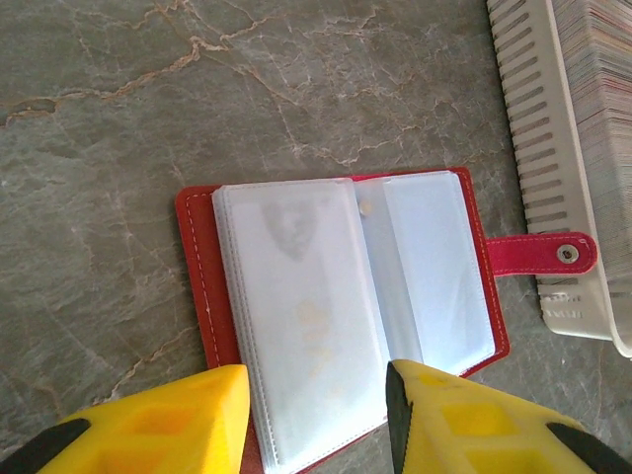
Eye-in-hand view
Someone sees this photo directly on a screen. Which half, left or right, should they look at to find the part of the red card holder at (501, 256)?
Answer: Right.
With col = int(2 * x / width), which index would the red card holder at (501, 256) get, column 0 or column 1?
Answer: Column 1.
